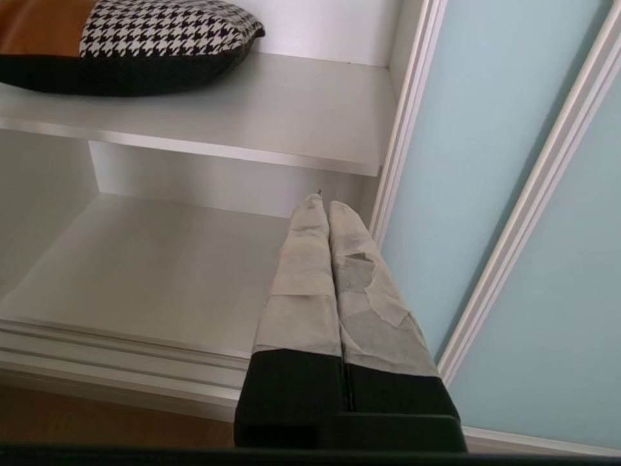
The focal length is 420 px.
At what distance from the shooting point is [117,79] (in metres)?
0.596

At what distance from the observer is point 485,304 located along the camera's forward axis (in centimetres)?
58.8

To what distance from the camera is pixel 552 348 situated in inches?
24.93

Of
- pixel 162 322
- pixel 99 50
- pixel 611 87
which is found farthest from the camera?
pixel 162 322

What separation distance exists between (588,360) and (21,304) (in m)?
1.033

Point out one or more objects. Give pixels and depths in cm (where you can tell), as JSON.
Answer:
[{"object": "cushion", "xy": [110, 45], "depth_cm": 56.7}, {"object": "shelf", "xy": [284, 110]}, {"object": "door", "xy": [484, 162], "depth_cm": 49.1}, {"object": "floor track", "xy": [96, 362], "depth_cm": 78.5}]

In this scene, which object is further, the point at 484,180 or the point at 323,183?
the point at 323,183

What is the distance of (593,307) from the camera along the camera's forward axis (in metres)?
0.576

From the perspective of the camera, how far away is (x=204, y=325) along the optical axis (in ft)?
2.838

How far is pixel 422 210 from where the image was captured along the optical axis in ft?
1.766

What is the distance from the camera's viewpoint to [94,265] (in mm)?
947

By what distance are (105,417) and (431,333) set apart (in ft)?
2.038

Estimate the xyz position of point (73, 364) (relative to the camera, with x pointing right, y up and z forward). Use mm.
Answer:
(-452, -250, 775)

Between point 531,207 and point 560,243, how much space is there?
2.82 inches

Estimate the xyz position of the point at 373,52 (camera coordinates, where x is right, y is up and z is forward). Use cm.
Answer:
(13.3, 38.4, 90.3)

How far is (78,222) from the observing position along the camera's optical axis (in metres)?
1.052

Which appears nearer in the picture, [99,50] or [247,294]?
[99,50]

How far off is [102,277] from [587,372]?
93.3cm
